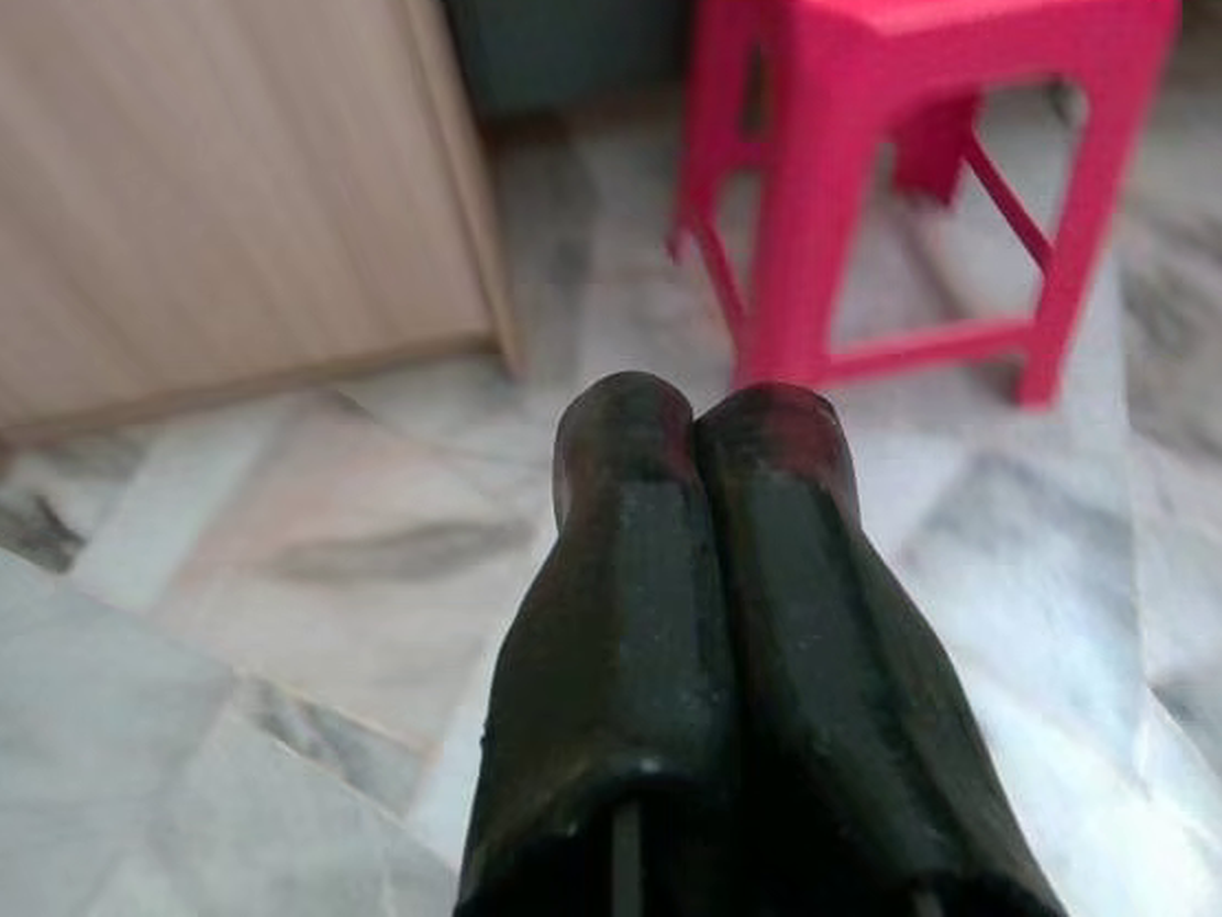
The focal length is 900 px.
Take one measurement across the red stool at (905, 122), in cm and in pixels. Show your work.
Real size ≈ 39.9 cm
Edges: (689, 98), (1131, 148)
Apparent size = √((1131 − 689)² + (148 − 98)²) = 445 px
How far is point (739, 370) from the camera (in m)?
0.85
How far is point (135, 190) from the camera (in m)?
0.70
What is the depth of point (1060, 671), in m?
0.75
